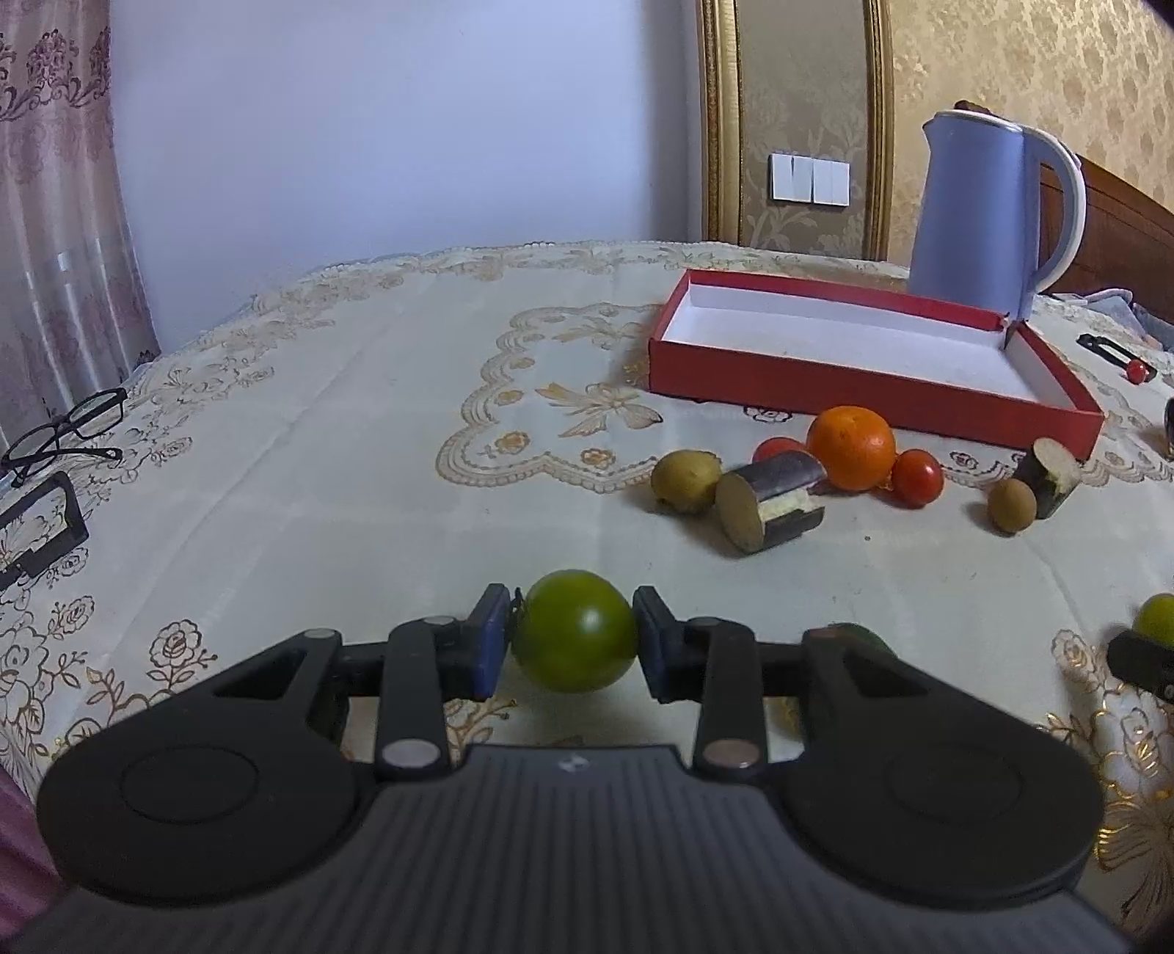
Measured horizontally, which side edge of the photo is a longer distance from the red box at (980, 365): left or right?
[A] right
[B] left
B

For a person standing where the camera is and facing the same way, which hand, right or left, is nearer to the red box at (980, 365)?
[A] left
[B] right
B

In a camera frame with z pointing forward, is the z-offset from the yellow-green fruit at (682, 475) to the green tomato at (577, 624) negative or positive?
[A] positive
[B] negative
B

